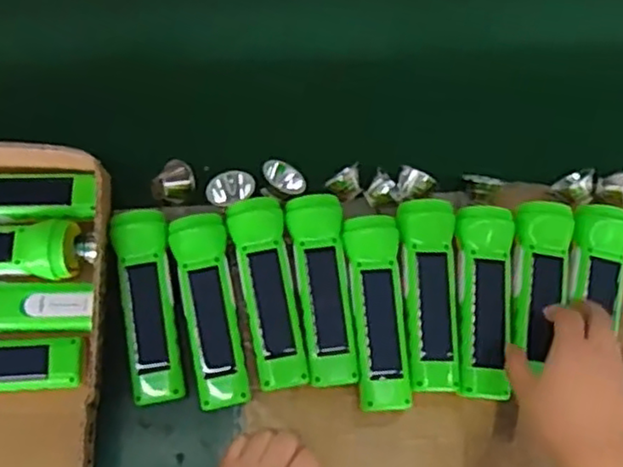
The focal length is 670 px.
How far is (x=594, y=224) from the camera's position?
60.5cm

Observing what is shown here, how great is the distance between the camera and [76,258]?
57.5 cm

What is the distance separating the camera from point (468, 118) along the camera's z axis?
0.722 meters

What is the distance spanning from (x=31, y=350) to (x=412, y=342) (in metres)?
0.319

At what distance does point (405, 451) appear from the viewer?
1.893 feet

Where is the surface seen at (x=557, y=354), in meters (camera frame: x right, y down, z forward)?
(0.178, 0.087, 0.501)

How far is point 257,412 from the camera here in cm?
58.4

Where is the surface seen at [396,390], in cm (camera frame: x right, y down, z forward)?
(6.8, 12.7, 55.8)

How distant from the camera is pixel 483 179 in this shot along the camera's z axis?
62.6 centimetres

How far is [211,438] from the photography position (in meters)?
0.567

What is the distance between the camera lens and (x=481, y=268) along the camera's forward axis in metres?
0.589

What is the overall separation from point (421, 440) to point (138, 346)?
0.251 m

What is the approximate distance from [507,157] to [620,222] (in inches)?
5.37

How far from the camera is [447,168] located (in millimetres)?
714

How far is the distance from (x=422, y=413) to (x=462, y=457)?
0.046 metres

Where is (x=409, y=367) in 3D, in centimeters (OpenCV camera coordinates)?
(7.9, 11.0, 56.3)

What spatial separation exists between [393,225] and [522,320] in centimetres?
13.6
